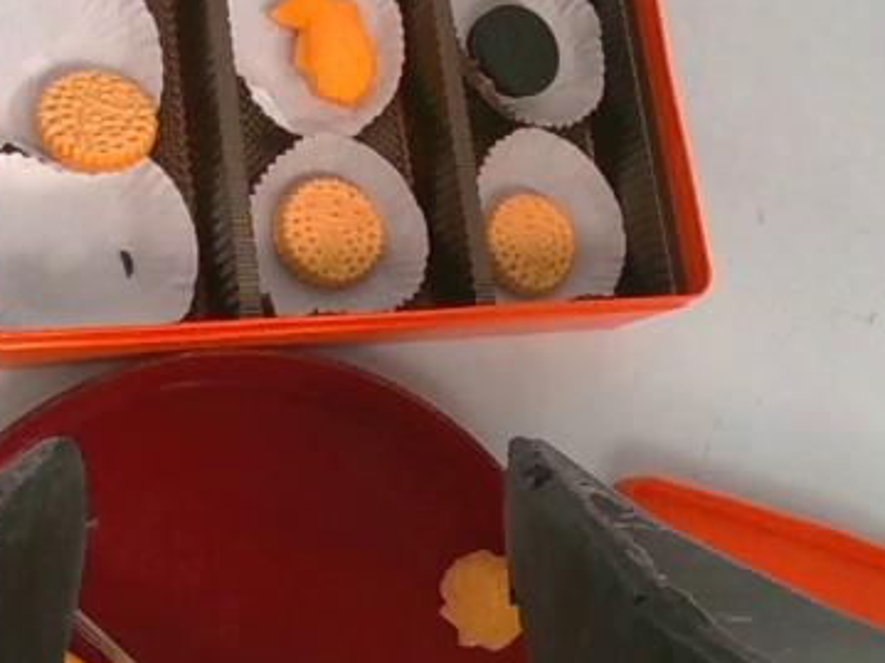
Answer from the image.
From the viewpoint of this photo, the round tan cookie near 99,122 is 421 mm away.
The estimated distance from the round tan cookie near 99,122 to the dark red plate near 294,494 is 170 mm.
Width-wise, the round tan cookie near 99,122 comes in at 47 mm.
